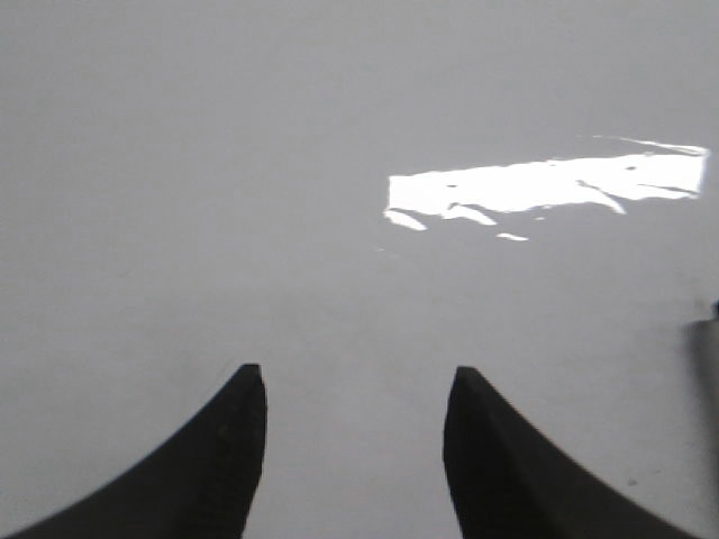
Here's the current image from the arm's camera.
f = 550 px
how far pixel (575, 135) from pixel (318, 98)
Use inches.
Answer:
Roughly 5 inches
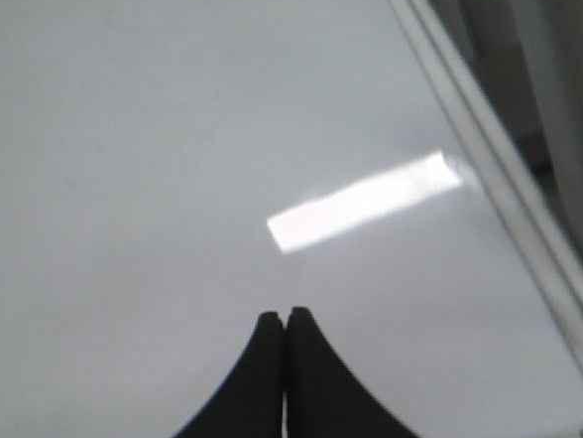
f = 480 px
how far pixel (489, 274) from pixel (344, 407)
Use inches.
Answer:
Roughly 6 inches
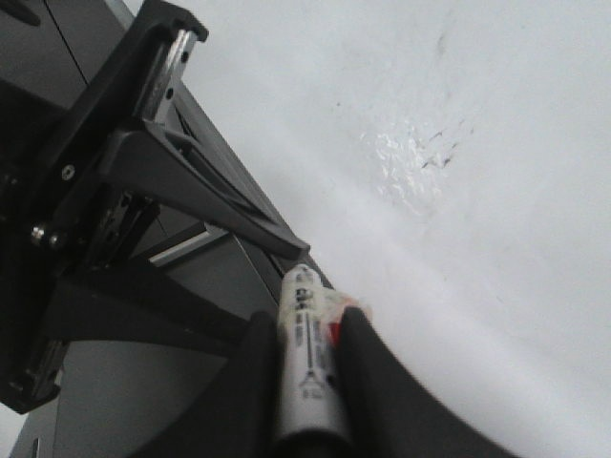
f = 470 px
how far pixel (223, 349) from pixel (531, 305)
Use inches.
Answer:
Roughly 5 inches
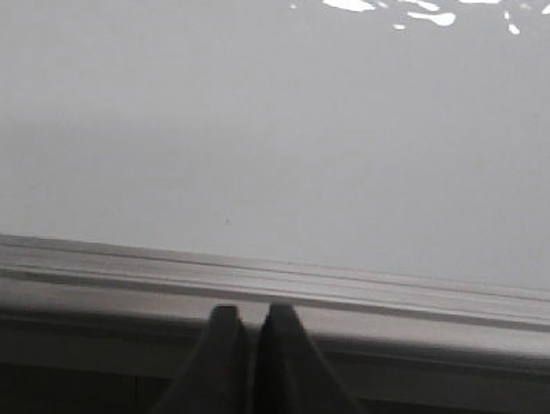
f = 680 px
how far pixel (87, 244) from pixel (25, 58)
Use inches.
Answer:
Roughly 2 inches
